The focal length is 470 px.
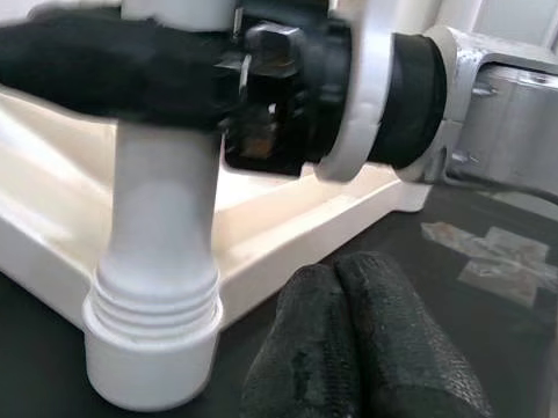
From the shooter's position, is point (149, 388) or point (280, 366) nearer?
point (280, 366)

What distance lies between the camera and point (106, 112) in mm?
149

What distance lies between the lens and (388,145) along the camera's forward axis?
166mm

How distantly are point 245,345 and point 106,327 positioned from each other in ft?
0.250

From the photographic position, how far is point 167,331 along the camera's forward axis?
0.625ft

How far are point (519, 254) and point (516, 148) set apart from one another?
321mm

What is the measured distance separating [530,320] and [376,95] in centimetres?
27.7

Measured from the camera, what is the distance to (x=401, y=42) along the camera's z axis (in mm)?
163

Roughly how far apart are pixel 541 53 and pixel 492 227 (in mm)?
357

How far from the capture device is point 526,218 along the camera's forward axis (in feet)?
1.808

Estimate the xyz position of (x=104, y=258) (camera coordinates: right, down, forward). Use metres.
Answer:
(-0.069, 0.020, 0.191)

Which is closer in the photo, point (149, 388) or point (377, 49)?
point (377, 49)

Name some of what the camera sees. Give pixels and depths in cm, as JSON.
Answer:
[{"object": "leg", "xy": [166, 220], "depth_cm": 17.7}]

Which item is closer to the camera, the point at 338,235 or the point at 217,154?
the point at 217,154

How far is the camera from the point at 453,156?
17.2cm

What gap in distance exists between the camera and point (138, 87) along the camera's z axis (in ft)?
0.469

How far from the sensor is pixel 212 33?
0.496 ft

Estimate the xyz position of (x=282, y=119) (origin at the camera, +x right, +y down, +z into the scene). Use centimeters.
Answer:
(0.1, -2.8, 15.3)
